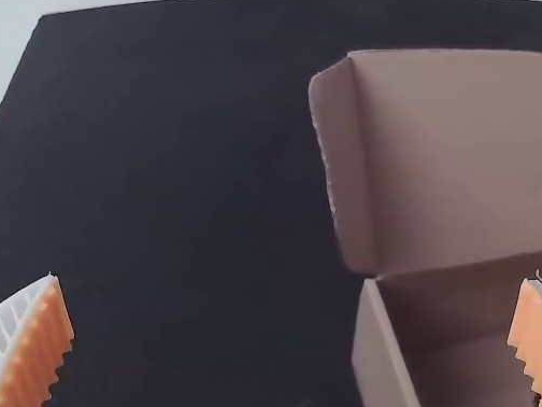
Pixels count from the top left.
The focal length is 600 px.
[request] Tell me which of the surface at 169,305 and the surface at 434,215 sits nearer to the lens.
[A] the surface at 434,215
[B] the surface at 169,305
[reply] [A] the surface at 434,215
[request] How far away from the viewer does the surface at 123,387 sit?
[A] 27.1 inches
[B] 7.3 inches
[C] 14.1 inches
[reply] [C] 14.1 inches
[request] what is distance between the surface at 386,155 and the surface at 169,305
[A] 17.3 inches
[B] 11.3 inches
[C] 26.6 inches
[D] 7.4 inches
[reply] [D] 7.4 inches
